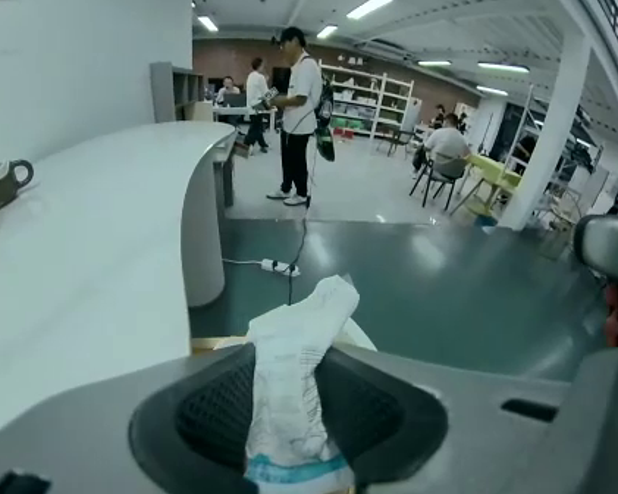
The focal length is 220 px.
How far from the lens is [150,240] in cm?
18.9

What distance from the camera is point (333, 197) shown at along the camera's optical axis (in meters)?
2.635

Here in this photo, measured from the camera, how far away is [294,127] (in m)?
1.838

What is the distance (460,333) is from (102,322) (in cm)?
135.8

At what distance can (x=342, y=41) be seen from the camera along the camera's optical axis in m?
4.216

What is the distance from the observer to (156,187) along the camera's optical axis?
0.893 feet

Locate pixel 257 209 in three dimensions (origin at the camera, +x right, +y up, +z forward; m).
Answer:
(-0.518, 0.382, 2.176)

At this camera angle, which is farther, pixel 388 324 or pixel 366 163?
pixel 366 163

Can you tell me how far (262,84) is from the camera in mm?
3074

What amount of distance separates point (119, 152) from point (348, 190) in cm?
270.8

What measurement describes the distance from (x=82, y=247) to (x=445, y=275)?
168.1cm

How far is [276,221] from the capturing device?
62.84 inches

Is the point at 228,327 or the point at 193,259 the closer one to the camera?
the point at 193,259

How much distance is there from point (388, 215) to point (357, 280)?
1502 mm

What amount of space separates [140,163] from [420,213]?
291.3 centimetres

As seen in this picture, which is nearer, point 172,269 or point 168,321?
point 168,321

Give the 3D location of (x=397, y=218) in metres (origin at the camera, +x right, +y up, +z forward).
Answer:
(1.011, 0.320, 2.468)

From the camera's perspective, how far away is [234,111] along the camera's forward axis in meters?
3.357

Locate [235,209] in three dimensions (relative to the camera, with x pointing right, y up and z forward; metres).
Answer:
(-0.737, 0.379, 2.124)

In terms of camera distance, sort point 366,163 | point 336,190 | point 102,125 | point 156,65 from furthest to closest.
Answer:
point 366,163 > point 336,190 > point 156,65 > point 102,125

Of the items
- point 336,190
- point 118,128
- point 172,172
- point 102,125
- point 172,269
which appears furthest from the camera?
point 336,190

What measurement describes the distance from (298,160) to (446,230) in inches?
61.31

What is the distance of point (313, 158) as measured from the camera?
12.167 feet
